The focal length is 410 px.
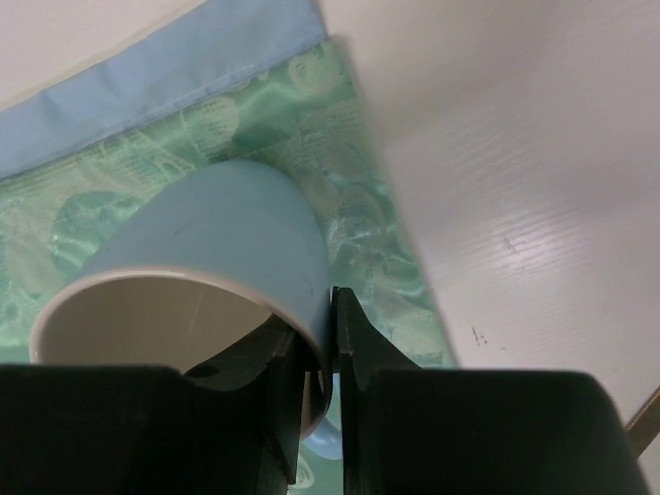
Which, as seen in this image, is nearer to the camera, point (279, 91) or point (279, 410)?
point (279, 410)

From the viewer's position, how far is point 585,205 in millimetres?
190

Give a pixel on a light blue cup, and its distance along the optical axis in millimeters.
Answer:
(207, 249), 101 millimeters

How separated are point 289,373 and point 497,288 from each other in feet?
0.491

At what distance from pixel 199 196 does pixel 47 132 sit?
0.397 feet

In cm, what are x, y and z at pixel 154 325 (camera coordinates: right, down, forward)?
(-6.4, 2.8, 14.0)

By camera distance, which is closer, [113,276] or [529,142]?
[113,276]

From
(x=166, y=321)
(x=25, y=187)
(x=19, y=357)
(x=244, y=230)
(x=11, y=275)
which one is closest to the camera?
(x=244, y=230)

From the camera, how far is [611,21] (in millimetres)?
158

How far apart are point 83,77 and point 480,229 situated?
0.197 metres

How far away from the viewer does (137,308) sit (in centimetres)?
13.6

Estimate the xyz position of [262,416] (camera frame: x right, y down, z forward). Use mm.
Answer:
(-13, 28, 66)

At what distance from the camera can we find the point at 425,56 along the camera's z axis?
0.168 m

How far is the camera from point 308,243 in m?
0.137

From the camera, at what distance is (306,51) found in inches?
6.66

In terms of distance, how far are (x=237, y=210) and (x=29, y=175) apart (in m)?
0.149

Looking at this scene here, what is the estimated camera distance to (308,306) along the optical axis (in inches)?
4.33

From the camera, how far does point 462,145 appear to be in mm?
182
